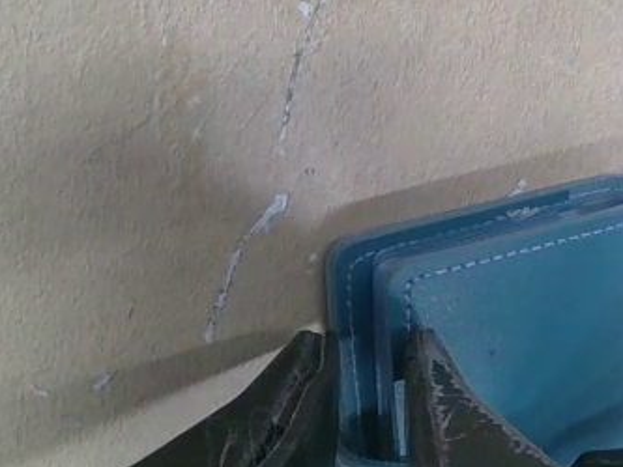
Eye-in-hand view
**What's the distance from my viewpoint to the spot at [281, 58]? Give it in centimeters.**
Depth: 13.8 cm.

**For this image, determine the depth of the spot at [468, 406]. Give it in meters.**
That's 0.101 m.

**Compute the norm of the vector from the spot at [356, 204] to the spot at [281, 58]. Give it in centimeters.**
It's about 3.2 cm.

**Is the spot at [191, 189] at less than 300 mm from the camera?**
Yes.

